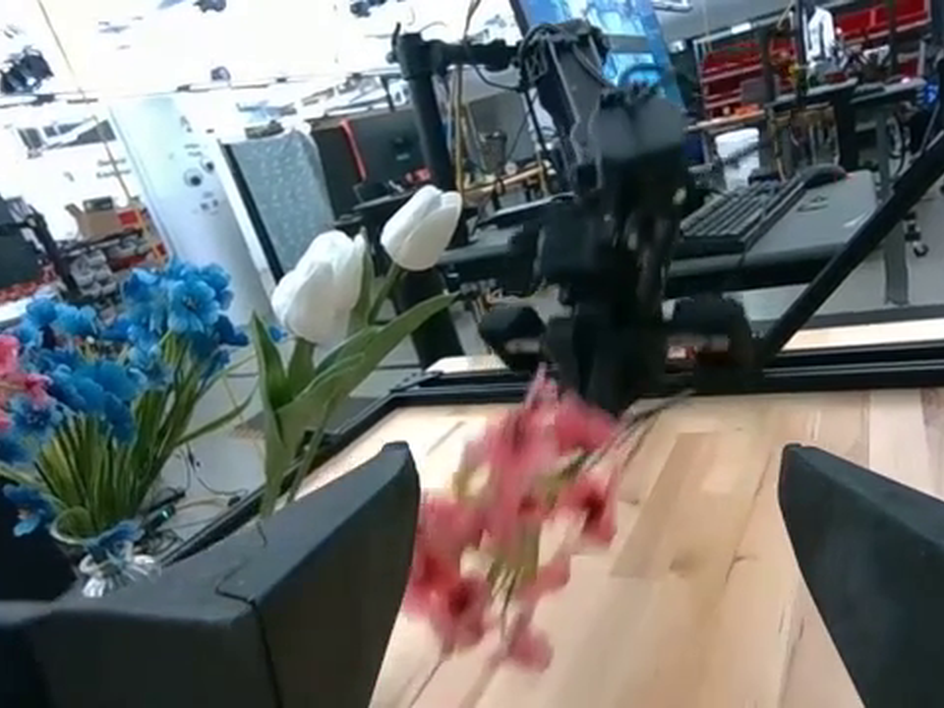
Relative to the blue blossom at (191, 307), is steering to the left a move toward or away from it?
toward

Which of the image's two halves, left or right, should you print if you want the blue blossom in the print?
left

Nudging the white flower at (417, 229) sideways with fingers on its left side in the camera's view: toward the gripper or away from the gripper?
toward the gripper

